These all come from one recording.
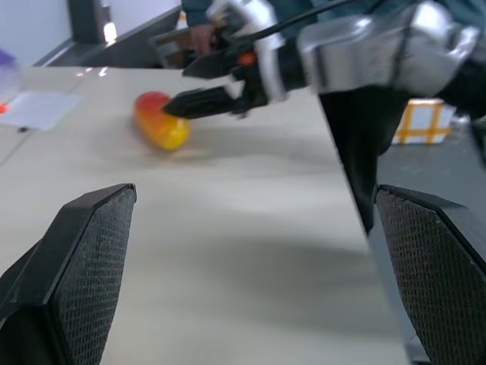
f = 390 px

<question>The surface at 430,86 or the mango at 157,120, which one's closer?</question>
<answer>the surface at 430,86</answer>
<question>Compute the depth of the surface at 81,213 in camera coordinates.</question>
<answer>73 mm</answer>
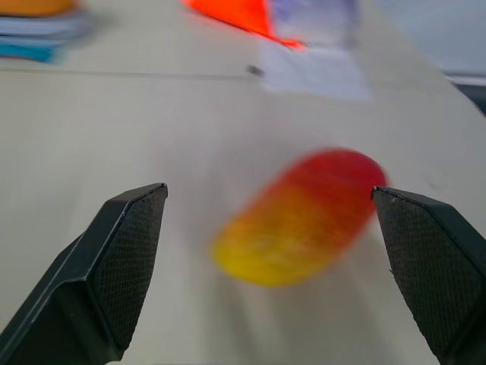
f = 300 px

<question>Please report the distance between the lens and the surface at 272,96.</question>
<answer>293 mm</answer>
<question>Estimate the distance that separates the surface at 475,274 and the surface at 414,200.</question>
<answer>25 mm</answer>
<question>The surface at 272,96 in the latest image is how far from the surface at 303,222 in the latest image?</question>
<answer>187 mm</answer>
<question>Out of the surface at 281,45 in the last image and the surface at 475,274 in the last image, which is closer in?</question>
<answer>the surface at 475,274 in the last image</answer>
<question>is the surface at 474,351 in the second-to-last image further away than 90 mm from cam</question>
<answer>no</answer>
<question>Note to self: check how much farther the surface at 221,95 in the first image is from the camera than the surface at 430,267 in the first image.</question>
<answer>312 mm</answer>
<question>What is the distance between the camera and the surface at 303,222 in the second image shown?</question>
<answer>136 mm</answer>
